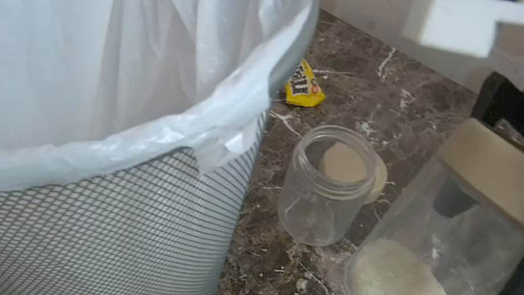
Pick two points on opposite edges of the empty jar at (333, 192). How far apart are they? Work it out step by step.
Physical span ~ 8.2 cm
Edges: (292, 157), (357, 212)
Span in the image = sqrt((357 - 292)**2 + (212 - 157)**2) = 85 px
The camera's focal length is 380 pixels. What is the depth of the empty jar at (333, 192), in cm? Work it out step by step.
Depth = focal length * physical span / span in the image = 380 * 8.2 / 85 = 36.7 cm
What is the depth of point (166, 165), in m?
0.14
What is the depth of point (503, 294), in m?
0.16
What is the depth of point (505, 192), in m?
0.16
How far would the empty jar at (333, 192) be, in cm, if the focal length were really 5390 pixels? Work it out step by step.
Depth = focal length * physical span / span in the image = 5390 * 8.2 / 85 = 520.0 cm
